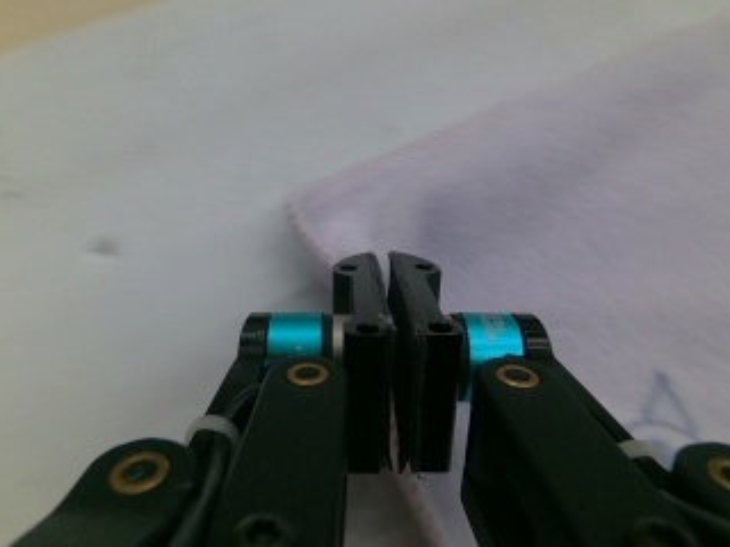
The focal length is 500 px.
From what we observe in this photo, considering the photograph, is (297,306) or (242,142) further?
(242,142)

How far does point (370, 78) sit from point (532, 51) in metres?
0.05

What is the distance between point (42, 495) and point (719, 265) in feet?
0.50

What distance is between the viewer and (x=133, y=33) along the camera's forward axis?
6.39 inches

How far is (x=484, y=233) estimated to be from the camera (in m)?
0.12

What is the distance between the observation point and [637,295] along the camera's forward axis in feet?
0.34

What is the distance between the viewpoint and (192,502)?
53 millimetres

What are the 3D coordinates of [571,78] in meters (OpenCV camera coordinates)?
(0.061, -0.058, 0.152)

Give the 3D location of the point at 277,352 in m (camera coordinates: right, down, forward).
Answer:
(-0.015, 0.013, 0.081)

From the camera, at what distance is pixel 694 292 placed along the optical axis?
0.10 meters

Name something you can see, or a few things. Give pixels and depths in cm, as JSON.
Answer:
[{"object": "cloth", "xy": [626, 206], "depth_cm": 13.4}]

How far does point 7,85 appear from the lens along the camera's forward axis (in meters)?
0.15

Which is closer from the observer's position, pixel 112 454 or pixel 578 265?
pixel 112 454

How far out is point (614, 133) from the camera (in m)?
0.14

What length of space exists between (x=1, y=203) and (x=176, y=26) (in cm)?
8.2

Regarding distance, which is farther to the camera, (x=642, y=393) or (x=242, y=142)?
(x=242, y=142)

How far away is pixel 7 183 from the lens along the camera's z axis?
0.13 m

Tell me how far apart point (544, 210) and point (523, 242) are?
0.056ft
